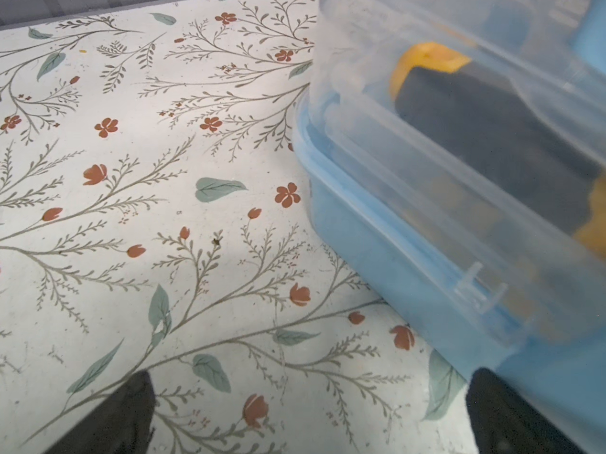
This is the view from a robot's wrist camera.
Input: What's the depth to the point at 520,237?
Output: ~86 mm
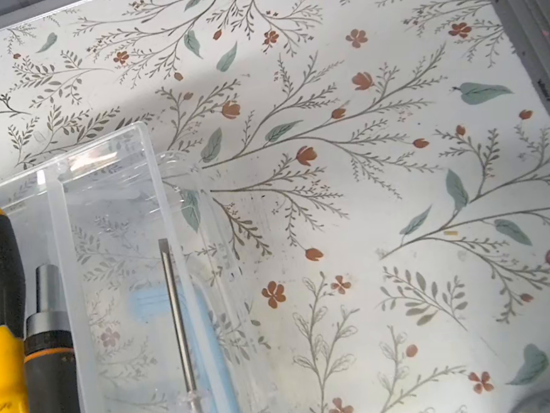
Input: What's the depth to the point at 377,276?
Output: ~318 mm
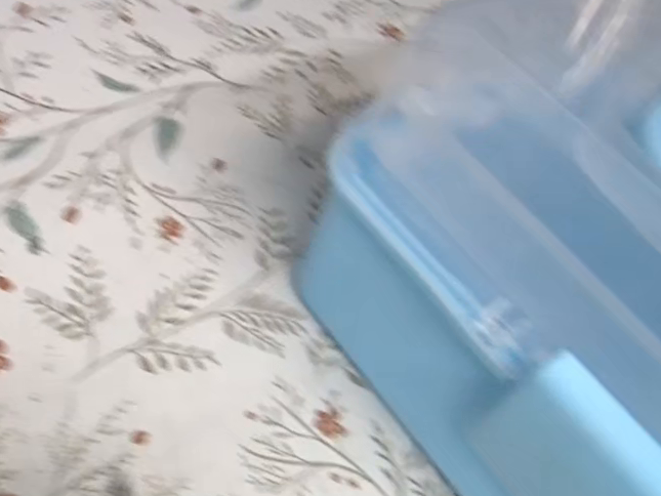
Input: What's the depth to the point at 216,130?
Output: ~384 mm
